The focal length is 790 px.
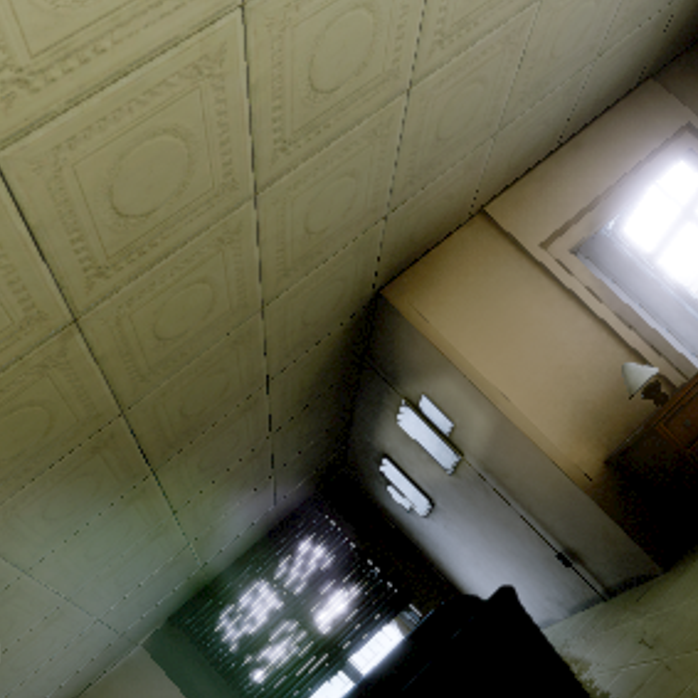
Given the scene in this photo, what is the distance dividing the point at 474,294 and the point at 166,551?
3339mm

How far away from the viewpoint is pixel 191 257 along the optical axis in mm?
3781

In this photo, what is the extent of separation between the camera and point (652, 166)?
6571mm

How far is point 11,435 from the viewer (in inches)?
145

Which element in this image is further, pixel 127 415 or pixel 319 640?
pixel 319 640

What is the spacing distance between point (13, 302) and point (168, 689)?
6198 mm

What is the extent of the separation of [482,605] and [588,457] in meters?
2.26

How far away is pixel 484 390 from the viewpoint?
5.54 m

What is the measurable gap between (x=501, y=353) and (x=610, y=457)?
1.06 m

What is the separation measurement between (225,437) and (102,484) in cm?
115

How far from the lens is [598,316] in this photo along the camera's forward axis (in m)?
5.87

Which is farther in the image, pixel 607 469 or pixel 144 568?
pixel 144 568

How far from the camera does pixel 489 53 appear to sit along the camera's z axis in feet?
15.0

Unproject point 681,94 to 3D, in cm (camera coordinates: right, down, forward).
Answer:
(278, -204, 696)

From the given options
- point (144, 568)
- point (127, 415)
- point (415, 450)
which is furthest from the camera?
point (415, 450)

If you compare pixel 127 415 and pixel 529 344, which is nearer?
pixel 127 415

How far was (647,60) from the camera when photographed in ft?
21.9

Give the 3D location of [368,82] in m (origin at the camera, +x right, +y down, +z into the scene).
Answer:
(0.10, -1.17, 3.88)

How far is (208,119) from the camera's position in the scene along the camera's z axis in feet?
10.6

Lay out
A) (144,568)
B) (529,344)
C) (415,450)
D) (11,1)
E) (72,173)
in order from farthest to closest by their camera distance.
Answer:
(415,450), (144,568), (529,344), (72,173), (11,1)

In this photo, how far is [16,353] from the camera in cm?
331

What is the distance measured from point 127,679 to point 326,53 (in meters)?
6.89

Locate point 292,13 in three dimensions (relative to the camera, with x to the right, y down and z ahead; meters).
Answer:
(-0.20, -1.19, 3.17)
